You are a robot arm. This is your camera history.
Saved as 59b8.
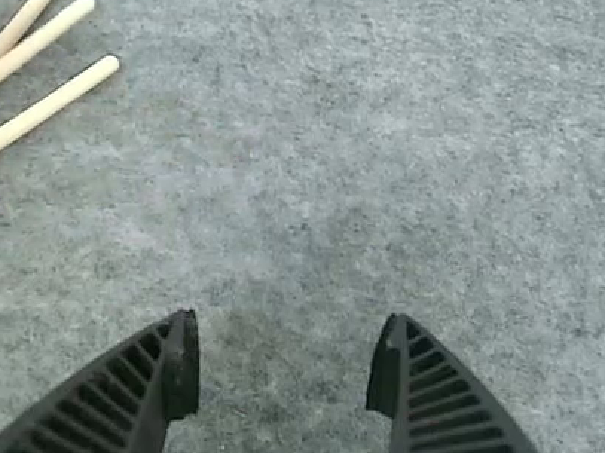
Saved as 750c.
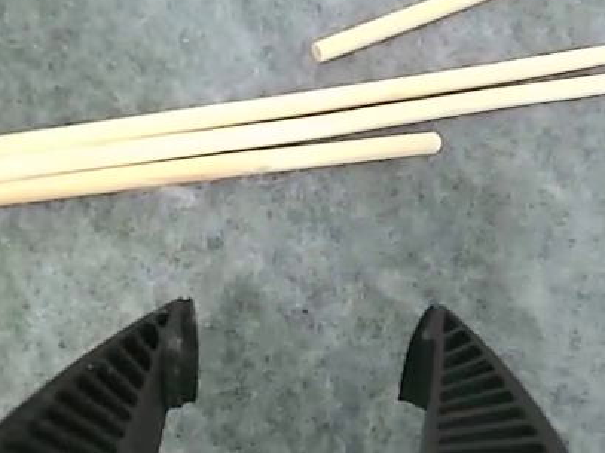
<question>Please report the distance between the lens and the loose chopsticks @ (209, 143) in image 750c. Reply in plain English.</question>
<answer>0.157 meters.</answer>
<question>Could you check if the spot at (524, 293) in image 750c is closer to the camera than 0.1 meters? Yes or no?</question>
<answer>no</answer>
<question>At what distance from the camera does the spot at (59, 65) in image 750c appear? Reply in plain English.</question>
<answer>About 0.151 meters from the camera.</answer>
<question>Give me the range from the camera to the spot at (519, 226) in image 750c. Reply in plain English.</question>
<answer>Approximately 0.178 meters.</answer>
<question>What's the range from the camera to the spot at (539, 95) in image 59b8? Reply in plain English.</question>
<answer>Close to 0.234 meters.</answer>
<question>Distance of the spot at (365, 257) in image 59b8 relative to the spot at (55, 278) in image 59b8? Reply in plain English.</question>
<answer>Somewhere around 0.084 meters.</answer>
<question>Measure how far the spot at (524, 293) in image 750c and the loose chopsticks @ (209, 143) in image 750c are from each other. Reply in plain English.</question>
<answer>~0.086 meters</answer>
